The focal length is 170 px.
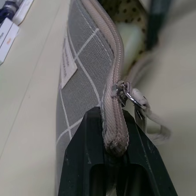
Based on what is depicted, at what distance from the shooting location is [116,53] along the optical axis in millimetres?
90

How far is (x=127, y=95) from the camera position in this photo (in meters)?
0.072

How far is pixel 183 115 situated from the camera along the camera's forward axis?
4.30 inches

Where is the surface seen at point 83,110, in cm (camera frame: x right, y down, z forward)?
(-1.0, 0.9, 11.7)

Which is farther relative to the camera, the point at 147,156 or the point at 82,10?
the point at 82,10

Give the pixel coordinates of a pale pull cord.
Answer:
(152,121)

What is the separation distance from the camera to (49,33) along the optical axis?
0.366m

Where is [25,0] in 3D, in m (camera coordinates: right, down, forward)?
(-0.275, -0.371, 0.638)

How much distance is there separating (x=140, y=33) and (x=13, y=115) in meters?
0.242

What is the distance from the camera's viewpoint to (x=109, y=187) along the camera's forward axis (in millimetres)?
68

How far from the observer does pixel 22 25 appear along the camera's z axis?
585 millimetres

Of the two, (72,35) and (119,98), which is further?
(72,35)

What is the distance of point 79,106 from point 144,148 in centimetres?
6.7

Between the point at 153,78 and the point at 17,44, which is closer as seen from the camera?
the point at 153,78

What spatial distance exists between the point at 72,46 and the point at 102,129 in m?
0.086

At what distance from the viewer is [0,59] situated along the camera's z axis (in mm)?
499

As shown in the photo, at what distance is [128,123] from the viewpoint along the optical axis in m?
0.073
